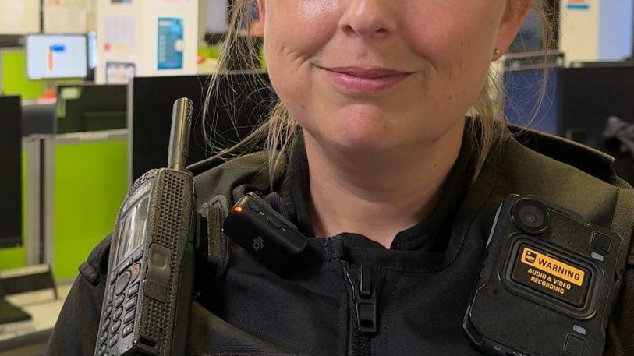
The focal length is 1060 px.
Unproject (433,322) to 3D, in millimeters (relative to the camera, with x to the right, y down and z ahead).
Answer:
(91, 113, 853)

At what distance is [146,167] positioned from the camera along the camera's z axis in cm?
276

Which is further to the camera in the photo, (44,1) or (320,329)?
(44,1)

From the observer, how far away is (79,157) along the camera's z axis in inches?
110

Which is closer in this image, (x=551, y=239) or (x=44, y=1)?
(x=551, y=239)

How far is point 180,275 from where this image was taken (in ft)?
2.76

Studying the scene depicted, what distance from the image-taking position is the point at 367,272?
859 millimetres

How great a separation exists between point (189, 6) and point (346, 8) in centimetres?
569

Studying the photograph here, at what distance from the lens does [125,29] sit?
6197mm

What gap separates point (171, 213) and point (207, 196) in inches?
4.2

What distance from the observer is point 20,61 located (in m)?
7.21

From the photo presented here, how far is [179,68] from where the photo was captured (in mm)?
6383

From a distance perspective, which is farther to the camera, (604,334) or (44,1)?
(44,1)

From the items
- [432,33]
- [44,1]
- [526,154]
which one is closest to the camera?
[432,33]

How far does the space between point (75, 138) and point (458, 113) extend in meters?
2.10

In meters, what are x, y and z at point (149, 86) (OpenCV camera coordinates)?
(-0.44, -0.24, 2.76)

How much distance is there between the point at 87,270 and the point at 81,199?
195 cm

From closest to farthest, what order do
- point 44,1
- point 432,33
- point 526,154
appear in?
point 432,33, point 526,154, point 44,1

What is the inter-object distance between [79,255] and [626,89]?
2.51m

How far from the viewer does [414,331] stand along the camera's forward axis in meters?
0.85

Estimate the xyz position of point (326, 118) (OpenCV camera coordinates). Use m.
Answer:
(0.01, -0.05, 0.83)

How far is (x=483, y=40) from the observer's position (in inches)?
33.5

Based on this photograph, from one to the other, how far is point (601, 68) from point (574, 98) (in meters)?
0.19
